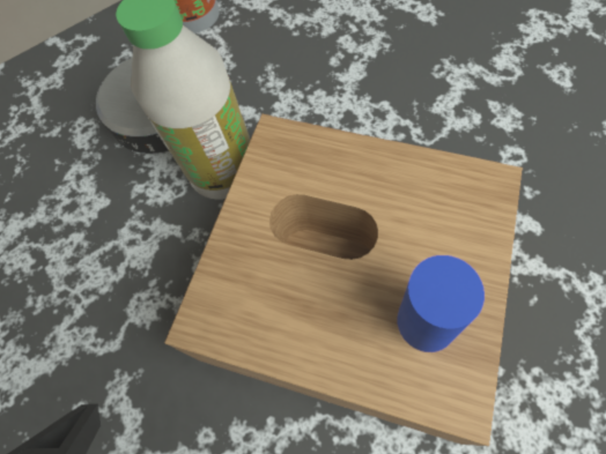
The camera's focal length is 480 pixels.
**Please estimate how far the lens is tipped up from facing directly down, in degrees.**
24°

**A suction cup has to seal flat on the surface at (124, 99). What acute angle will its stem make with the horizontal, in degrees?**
90°

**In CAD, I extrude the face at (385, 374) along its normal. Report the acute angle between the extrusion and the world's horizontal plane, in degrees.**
90°

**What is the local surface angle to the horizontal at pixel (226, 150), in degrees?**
90°

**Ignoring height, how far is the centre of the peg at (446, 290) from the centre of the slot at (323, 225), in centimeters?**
7.9 cm

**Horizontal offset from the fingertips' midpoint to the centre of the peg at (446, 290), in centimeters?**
6.4 cm

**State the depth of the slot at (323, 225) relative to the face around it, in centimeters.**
5.7 cm

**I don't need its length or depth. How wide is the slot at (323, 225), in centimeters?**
3.4 cm

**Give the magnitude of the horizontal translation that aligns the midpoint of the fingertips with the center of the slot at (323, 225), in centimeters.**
10.8 cm

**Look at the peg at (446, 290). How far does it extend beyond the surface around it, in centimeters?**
6.1 cm

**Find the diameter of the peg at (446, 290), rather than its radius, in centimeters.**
3.1 cm

